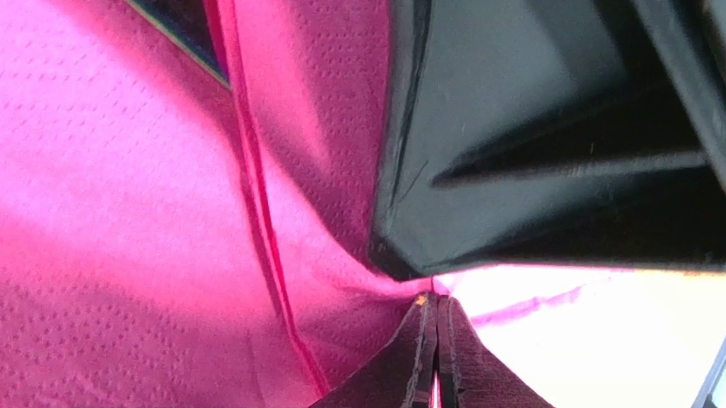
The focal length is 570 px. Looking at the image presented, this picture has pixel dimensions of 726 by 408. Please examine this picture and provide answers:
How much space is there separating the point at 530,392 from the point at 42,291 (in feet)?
0.27

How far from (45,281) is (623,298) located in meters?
0.18

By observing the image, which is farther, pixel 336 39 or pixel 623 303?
pixel 623 303

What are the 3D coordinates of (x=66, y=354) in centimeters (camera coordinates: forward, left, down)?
(10.5, 5.1, 2.6)

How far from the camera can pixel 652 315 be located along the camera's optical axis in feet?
0.72

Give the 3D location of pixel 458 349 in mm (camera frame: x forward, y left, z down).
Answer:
(101, -18, 27)

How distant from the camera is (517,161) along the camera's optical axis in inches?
3.49

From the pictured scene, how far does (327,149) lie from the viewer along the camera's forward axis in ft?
0.41

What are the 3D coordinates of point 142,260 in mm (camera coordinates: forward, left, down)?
(109, 40, 11)

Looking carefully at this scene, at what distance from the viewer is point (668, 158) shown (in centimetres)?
7.0

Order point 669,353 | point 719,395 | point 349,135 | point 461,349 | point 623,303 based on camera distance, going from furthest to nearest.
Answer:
point 719,395 → point 669,353 → point 623,303 → point 349,135 → point 461,349

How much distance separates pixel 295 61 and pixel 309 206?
0.096ft

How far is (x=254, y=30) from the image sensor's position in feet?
0.37

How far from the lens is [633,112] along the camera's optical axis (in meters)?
0.08

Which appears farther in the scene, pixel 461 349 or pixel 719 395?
pixel 719 395

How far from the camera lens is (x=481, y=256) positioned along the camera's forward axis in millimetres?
114

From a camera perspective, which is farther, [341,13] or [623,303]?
[623,303]

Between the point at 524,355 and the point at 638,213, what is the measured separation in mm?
95

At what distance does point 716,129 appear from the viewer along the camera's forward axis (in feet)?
0.20

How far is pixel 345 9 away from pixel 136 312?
7.2cm

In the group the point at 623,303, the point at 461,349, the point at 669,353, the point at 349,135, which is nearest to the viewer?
the point at 461,349

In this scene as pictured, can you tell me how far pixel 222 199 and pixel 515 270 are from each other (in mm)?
90

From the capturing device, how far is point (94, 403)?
0.11 metres
